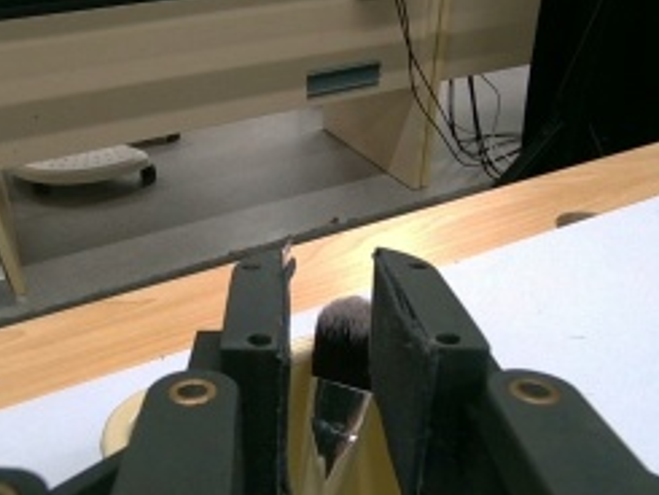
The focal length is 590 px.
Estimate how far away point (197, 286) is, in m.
0.408
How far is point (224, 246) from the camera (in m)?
1.561
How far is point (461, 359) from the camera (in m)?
0.069
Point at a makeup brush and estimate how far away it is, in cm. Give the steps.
Location: (342, 388)
Edge pixels: (308, 440), (359, 447)
Apparent size = sqrt((359 - 308)^2 + (447 - 440)^2) = 51 px
Real size ≈ 1.4 cm
Depth = focal length * real size / apparent size = 590 * 1.4 / 51 = 16.2 cm
